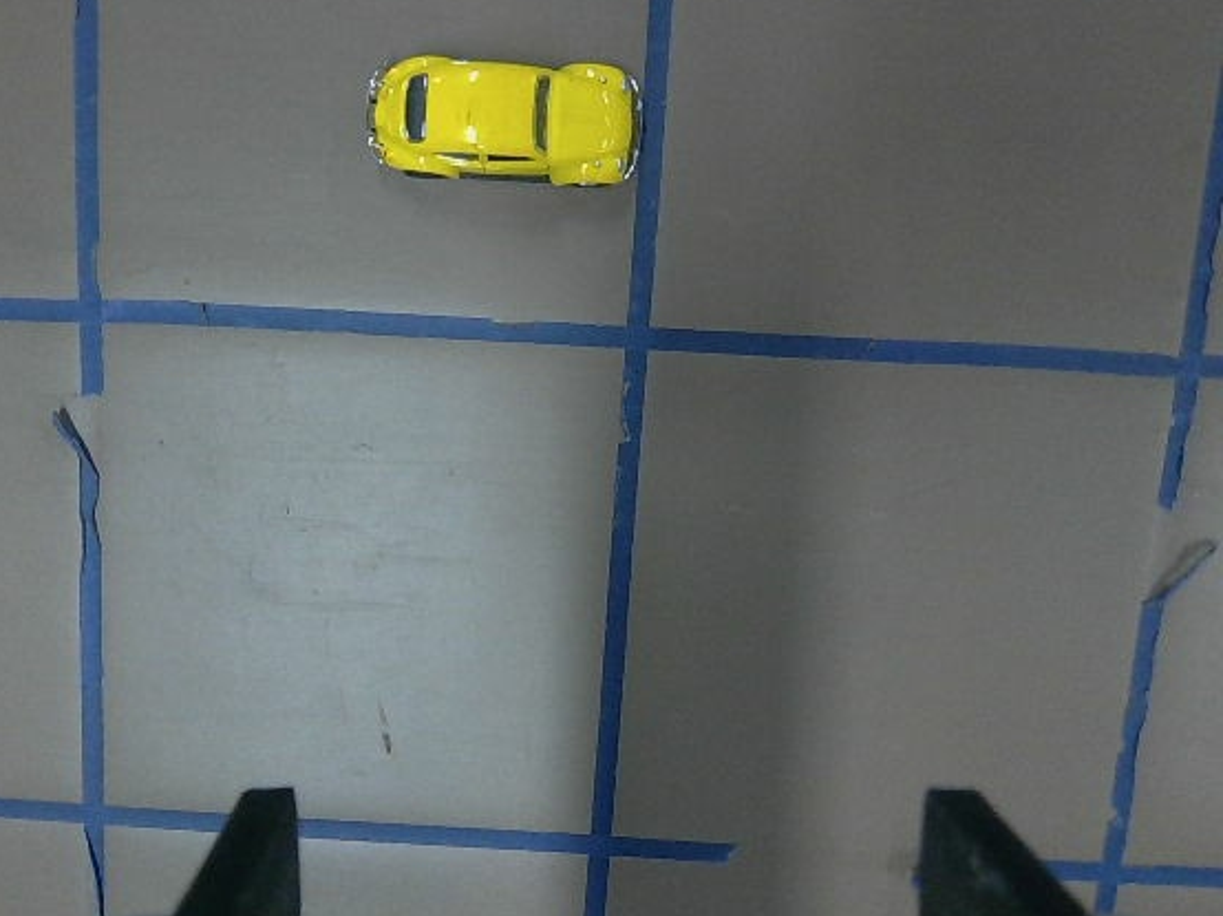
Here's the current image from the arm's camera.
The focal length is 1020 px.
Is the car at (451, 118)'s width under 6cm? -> Yes.
